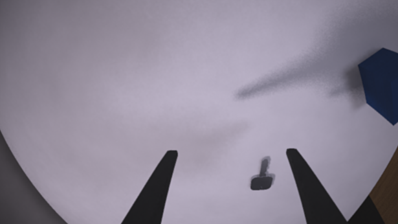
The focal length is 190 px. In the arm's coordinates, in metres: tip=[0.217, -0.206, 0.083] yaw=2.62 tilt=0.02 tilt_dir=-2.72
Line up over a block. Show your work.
Block: at (390, 83)
Going straight down, the gripper lands at: (229, 113)
Error right in the picture ≈ 0.109 m
Error up in the picture ≈ 0.041 m
Picture right, in the arm's axes = (cos(yaw), sin(yaw)) = (cos(2.62), sin(2.62)) = (-0.867, 0.498)
Picture up, in the arm's axes = (-sin(yaw), cos(yaw)) = (-0.498, -0.867)
Move = error right * picture right + error up * picture up = 0.109 * (-0.867, 0.498) + 0.041 * (-0.498, -0.867) = (-0.115, 0.019) m
Goal = tip + move = (0.217, -0.206) + (-0.115, 0.019) = (0.102, -0.187) m
Distance to move = sqrt((-0.115)^2 + 0.019^2) = 0.117 m
Lined up to begin with (within 0.02 m)? 0.117 >= 0.02, so no
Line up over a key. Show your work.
Key: at (262, 178)
Going straight down, the gripper lands at: (229, 113)
Error right in the picture ≈ 0.033 m
Error up in the picture ≈ -0.076 m
Picture right, in the arm's axes = (cos(yaw), sin(yaw)) = (cos(2.62), sin(2.62)) = (-0.867, 0.498)
Picture up, in the arm's axes = (-sin(yaw), cos(yaw)) = (-0.498, -0.867)
Move = error right * picture right + error up * picture up = 0.033 * (-0.867, 0.498) + (-0.076) * (-0.498, -0.867) = (0.009, 0.082) m
Goal = tip + move = (0.217, -0.206) + (0.009, 0.082) = (0.226, -0.124) m
Distance to move = sqrt(0.009^2 + 0.082^2) = 0.082 m
Lined up to begin with (within 0.02 m)? 0.082 >= 0.02, so no
